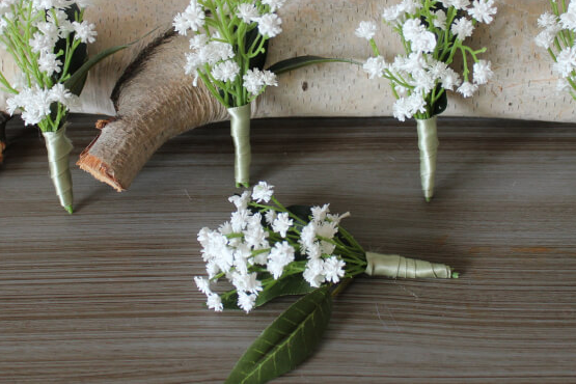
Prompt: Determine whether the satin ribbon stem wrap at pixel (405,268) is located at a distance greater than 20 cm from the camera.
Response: Yep

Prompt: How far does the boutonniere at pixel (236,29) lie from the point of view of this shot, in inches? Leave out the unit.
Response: 20

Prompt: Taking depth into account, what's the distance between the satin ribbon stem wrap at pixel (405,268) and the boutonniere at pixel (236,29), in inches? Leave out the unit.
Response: 6

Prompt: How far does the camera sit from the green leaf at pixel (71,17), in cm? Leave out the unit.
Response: 52

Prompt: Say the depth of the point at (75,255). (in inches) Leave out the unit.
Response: 19

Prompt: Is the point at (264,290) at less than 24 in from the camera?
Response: Yep

